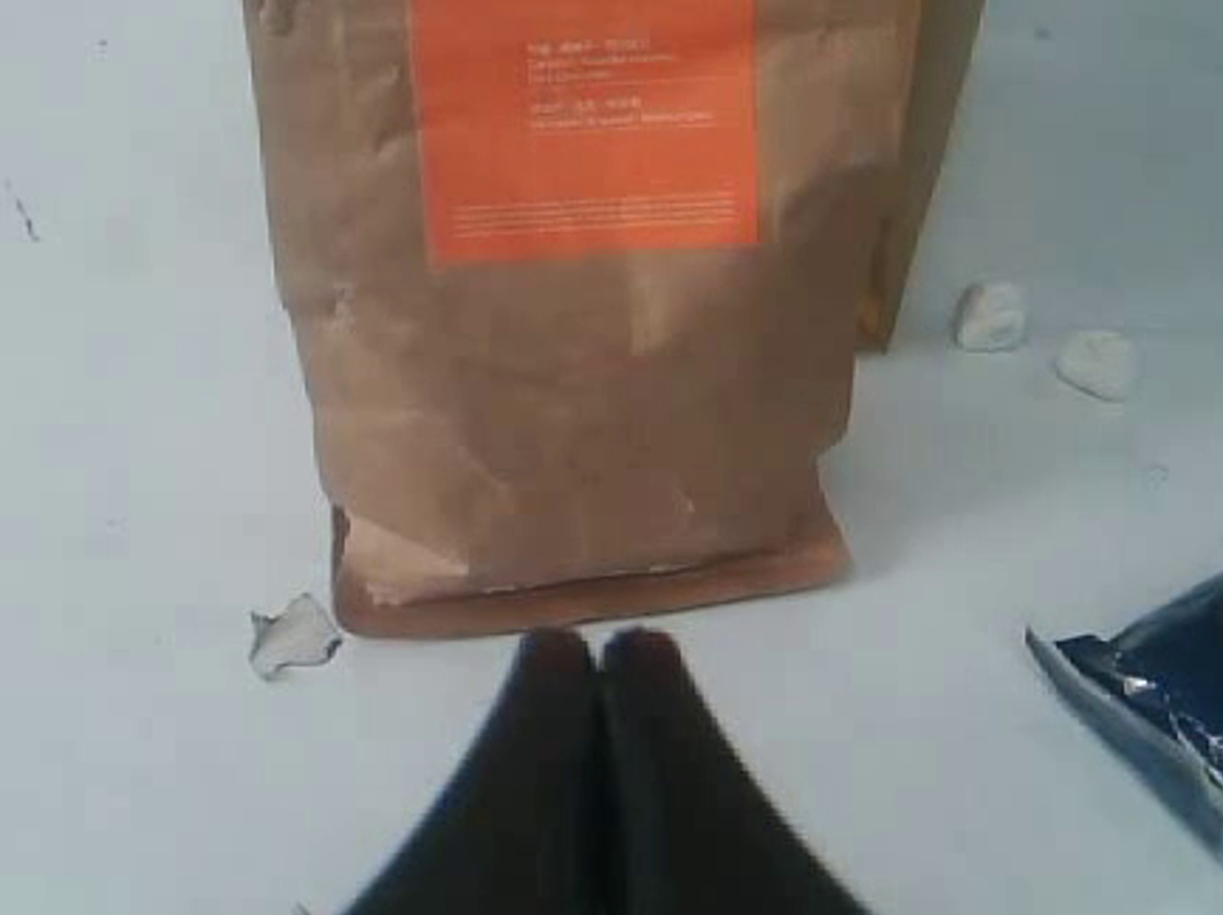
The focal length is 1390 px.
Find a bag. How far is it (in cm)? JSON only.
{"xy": [571, 40], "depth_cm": 24.3}
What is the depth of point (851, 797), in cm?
28.5
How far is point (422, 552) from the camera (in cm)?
30.2
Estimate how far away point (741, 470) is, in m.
0.30
